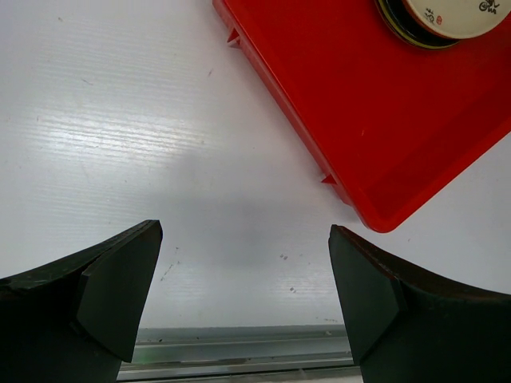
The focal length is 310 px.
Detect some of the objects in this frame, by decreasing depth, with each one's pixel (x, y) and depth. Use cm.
- red plastic tray: [390, 122]; 35.9 cm
- black round dish: [394, 12]; 32.0 cm

